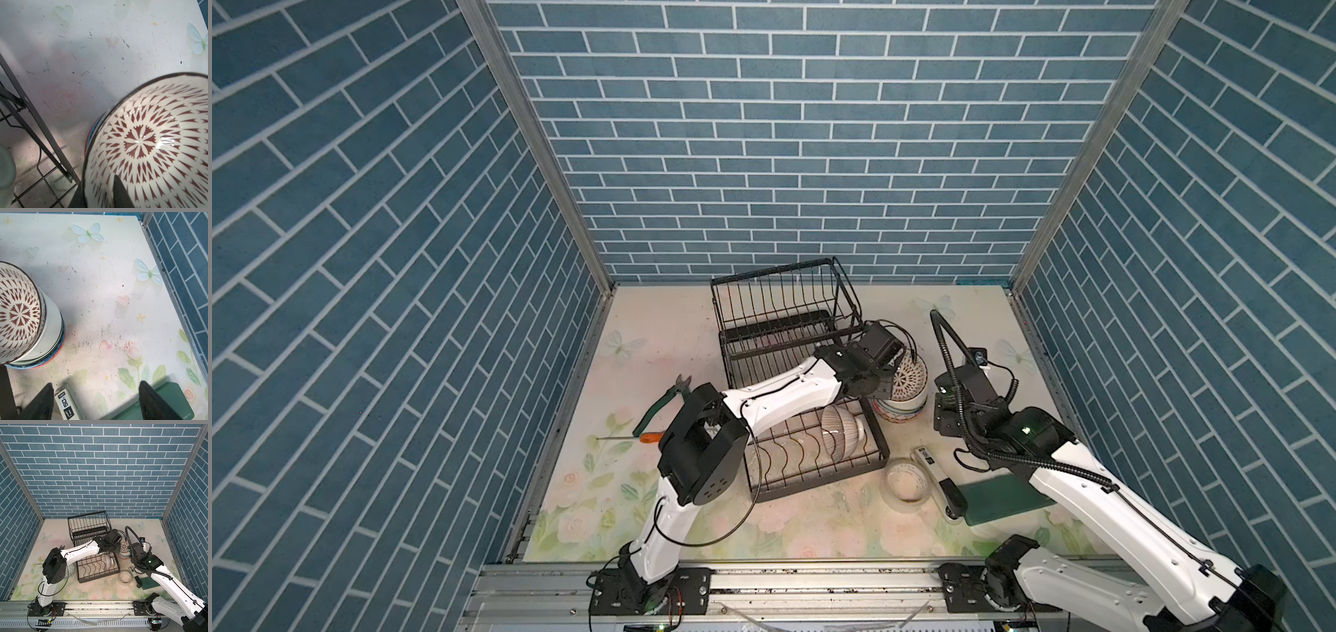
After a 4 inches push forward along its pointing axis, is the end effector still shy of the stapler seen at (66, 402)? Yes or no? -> No
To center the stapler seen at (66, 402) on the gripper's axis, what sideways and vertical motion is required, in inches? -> 2 inches to the left / 5 inches down
